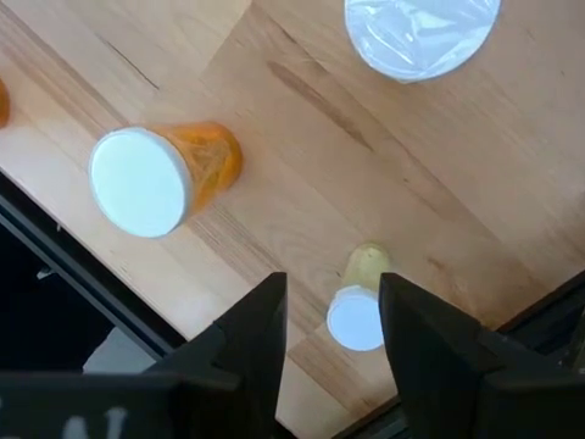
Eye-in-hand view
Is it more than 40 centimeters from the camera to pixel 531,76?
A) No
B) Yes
A
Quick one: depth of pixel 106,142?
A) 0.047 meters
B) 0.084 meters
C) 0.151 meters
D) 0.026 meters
C
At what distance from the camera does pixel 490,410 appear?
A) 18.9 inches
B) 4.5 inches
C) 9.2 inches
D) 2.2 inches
D
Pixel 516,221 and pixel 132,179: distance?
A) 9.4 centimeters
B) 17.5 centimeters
B
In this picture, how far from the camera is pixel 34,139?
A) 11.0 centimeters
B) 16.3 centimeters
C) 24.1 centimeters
C
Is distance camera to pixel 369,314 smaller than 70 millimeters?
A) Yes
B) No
B
